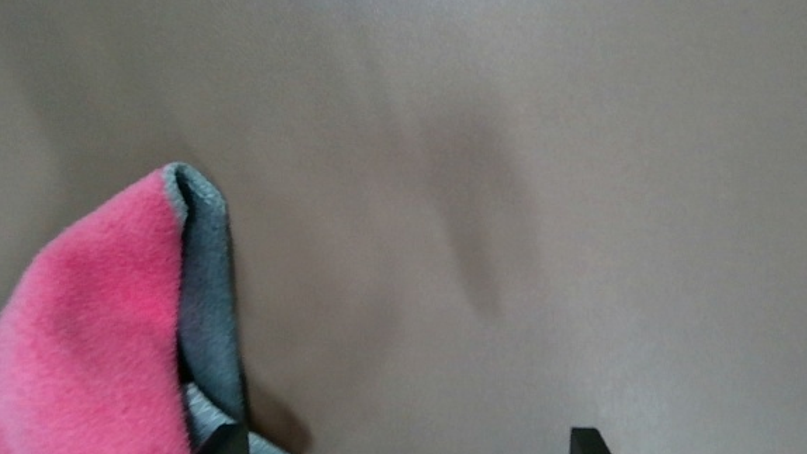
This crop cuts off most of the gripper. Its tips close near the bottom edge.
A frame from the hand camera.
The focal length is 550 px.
Distance and direction, both horizontal and vertical, from the gripper's aim to the towel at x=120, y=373? Roughly is fine. Don't use digits.
=> Nine centimetres to the left, two centimetres up
What's the distance to the towel from the camera position? Roughly is fine. Don't use digits.
=> Seventeen centimetres
